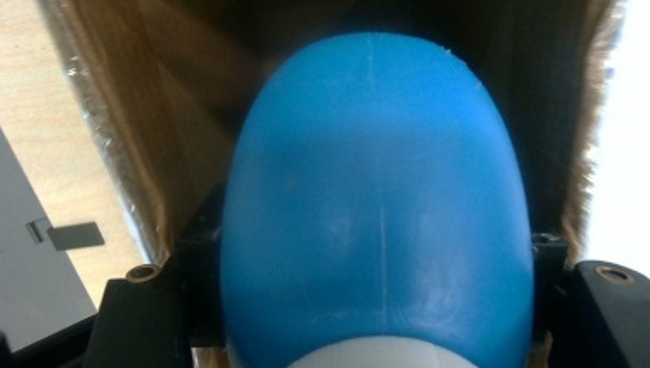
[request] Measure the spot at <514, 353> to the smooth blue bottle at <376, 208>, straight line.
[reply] The distance is about 0.037 metres.
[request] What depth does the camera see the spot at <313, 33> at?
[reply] That's 0.216 metres.
